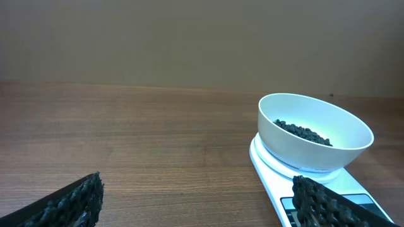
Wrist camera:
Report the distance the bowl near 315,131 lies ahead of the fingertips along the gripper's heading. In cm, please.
I'd say 26.3 cm.
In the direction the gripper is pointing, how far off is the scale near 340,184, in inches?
6.3 in from the fingertips.
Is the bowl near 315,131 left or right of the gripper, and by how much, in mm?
Approximately 214 mm right.
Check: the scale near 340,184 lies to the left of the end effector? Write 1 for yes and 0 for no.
0
